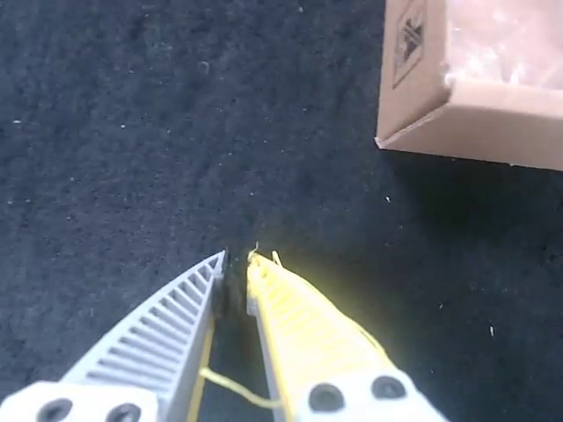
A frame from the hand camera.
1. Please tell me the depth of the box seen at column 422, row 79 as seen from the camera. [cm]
about 10.9 cm
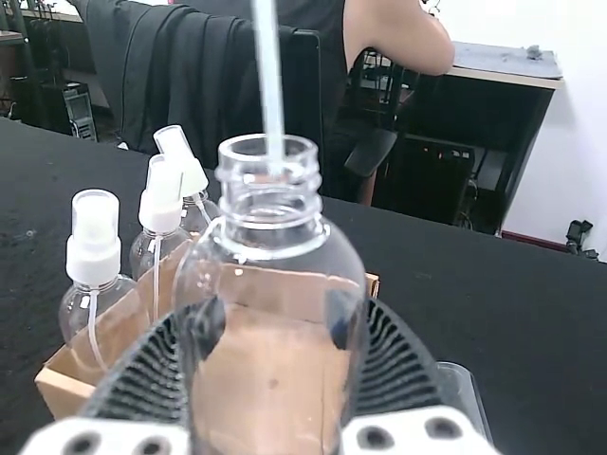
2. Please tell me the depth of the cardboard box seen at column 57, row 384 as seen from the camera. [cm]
about 21.4 cm
